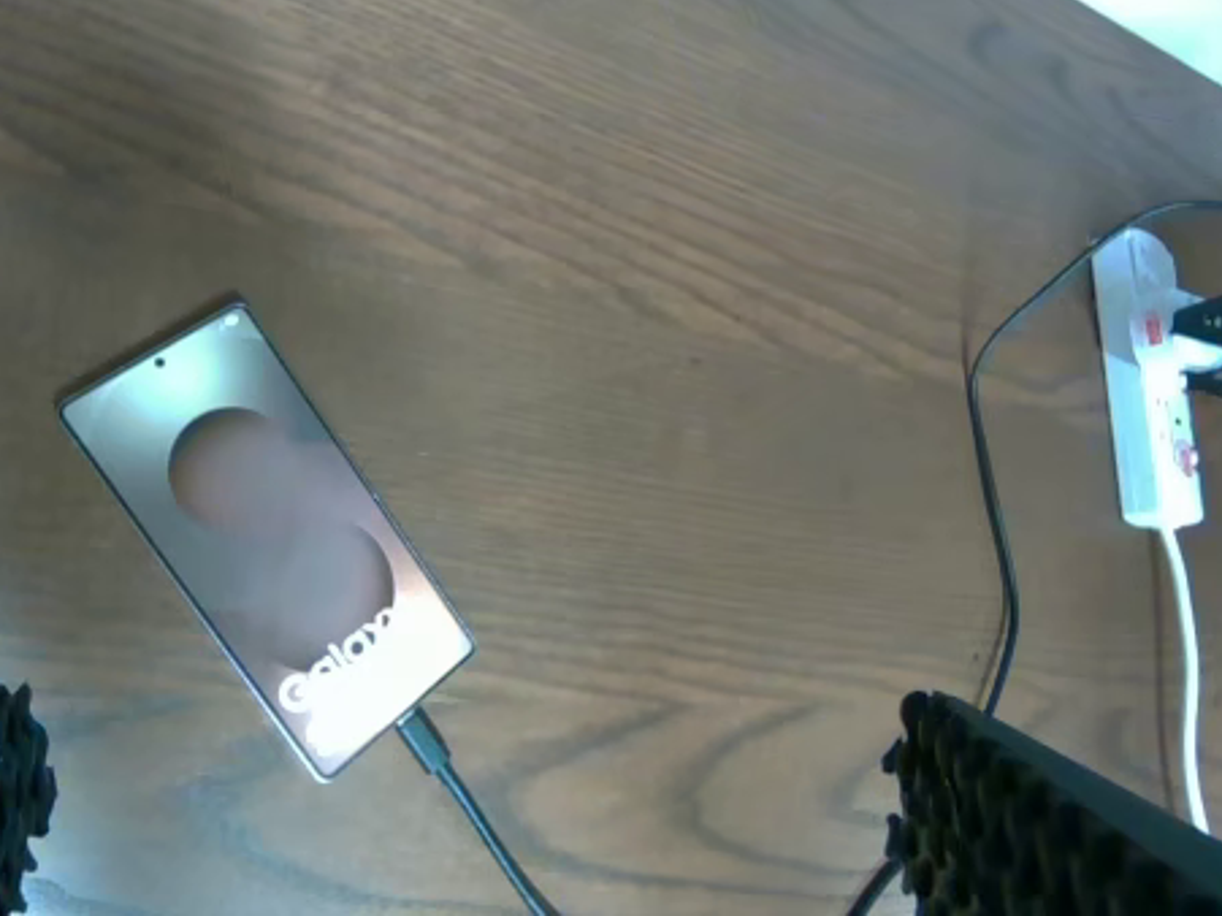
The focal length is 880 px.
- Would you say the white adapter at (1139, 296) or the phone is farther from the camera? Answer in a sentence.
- Between the white adapter at (1139, 296) and the phone, the more distant from the lens is the white adapter.
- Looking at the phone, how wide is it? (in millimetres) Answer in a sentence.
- The phone measures 77 mm across.
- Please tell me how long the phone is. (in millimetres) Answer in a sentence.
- The physical length of the phone comes to roughly 163 mm.
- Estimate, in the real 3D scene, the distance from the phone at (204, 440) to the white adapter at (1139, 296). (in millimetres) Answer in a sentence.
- The direct distance between the phone at (204, 440) and the white adapter at (1139, 296) works out to 617 mm.
